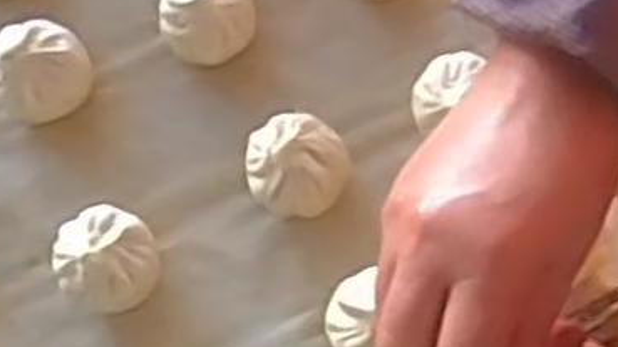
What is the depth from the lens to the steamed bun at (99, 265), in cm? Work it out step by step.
Opposite edges: (104, 203), (104, 315)
Actual size across the line of sight ≈ 5.8 cm
Size in pixels = 315 − 203 = 112 px
Focal length ≈ 1180 px
Distance from the camera = focal length × actual size / size in pixels = 1180 × 5.8 / 112 = 61.1 cm
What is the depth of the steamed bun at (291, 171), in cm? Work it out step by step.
Opposite edges: (244, 164), (352, 164)
Actual size across the line of sight ≈ 5.7 cm
Size in pixels = 352 − 244 = 108 px
Distance from the camera = focal length × actual size / size in pixels = 1180 × 5.7 / 108 = 62.3 cm
